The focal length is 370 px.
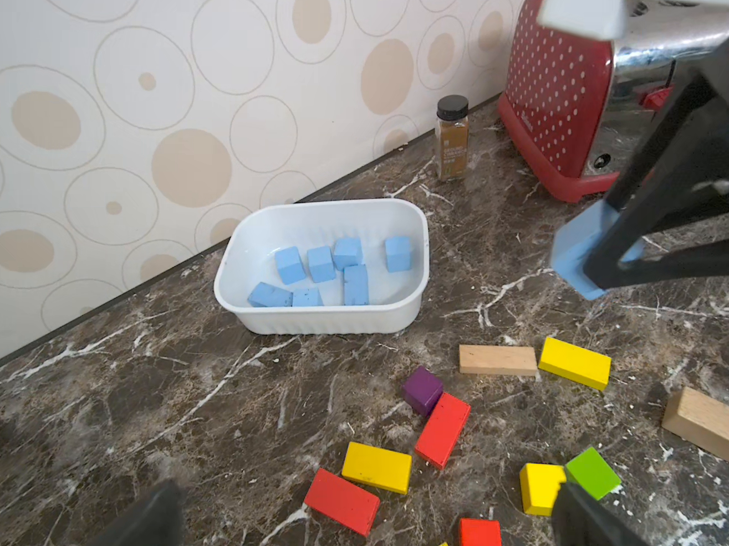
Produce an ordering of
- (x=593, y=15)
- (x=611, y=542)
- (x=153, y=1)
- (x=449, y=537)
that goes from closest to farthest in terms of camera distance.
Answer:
(x=611, y=542) < (x=593, y=15) < (x=449, y=537) < (x=153, y=1)

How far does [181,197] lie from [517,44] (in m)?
0.547

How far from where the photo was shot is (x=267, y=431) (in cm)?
37.8

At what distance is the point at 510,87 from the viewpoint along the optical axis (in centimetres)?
61.7

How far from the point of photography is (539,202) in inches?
20.95

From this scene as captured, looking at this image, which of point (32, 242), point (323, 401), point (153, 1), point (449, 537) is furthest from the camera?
point (32, 242)

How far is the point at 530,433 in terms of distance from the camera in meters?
0.341

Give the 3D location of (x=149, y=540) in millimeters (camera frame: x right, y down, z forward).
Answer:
(-46, 55, 79)

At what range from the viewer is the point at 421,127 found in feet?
2.355

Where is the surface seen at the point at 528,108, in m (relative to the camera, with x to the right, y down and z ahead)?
(0.243, -0.227, 0.558)

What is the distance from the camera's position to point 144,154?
1.601ft

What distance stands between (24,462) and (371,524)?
38.1 cm

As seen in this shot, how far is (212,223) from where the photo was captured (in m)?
0.586

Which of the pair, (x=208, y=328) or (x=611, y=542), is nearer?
(x=611, y=542)

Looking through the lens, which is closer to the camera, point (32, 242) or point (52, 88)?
point (52, 88)

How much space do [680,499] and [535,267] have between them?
0.249 m

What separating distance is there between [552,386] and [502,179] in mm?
320

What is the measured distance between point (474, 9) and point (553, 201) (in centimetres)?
34.9

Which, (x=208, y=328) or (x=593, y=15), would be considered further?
(x=208, y=328)

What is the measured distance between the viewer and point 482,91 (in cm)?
75.2

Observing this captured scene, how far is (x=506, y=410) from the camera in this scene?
358 millimetres

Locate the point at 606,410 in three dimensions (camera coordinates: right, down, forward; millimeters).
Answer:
(230, 123, 345)

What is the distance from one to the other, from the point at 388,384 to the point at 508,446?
0.418ft
